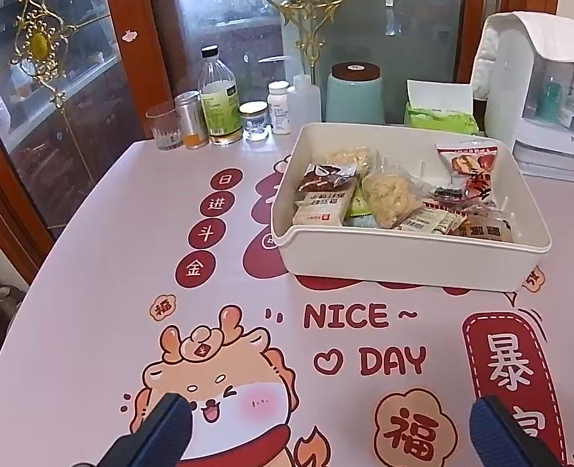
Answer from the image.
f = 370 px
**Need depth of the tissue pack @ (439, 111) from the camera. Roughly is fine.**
About 605 mm from the camera.

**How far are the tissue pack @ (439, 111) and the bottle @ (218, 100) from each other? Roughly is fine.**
Just about 400 mm.

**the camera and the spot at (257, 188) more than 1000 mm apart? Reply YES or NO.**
NO

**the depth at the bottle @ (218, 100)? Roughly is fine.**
Its depth is about 646 mm.

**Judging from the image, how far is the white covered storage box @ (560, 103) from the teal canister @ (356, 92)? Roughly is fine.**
356 mm or so.

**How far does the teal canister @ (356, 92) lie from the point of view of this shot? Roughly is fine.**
Roughly 597 mm.

